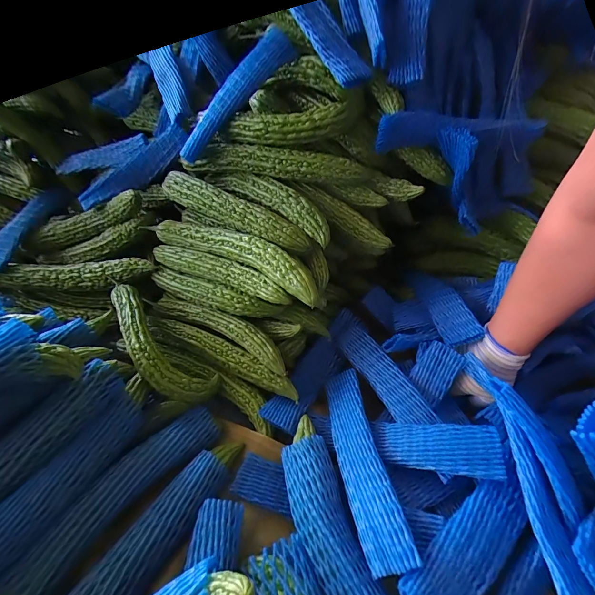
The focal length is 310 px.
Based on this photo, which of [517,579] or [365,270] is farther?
[365,270]

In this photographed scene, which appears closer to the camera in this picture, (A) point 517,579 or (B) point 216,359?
(A) point 517,579

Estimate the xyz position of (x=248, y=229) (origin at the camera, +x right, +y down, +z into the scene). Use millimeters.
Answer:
(-74, -103, 473)

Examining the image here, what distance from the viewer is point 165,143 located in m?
0.547

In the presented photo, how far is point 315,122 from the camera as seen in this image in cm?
44.4

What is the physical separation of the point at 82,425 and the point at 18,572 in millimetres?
129

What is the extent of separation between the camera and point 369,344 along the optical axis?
498 millimetres

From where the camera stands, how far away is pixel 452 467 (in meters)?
0.345

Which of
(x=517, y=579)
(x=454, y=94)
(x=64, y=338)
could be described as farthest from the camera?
(x=454, y=94)

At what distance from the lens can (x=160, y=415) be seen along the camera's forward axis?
0.434 metres

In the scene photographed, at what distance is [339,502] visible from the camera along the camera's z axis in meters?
0.338

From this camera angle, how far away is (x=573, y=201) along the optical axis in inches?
11.22

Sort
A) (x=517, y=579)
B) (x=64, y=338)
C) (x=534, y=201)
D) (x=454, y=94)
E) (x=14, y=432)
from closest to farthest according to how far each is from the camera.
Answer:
(x=517, y=579), (x=14, y=432), (x=64, y=338), (x=454, y=94), (x=534, y=201)

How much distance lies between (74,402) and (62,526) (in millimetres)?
122

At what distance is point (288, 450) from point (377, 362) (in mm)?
186

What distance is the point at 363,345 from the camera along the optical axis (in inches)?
19.63

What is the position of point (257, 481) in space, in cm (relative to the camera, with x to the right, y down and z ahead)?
(-4.9, 22.6, 38.5)

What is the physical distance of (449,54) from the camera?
1.516 feet

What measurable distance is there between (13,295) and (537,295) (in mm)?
819

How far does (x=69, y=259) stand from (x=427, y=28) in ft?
2.280

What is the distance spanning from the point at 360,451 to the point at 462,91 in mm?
546

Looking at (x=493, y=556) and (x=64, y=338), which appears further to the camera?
(x=64, y=338)

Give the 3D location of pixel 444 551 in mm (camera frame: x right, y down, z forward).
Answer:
(140, 242, 298)
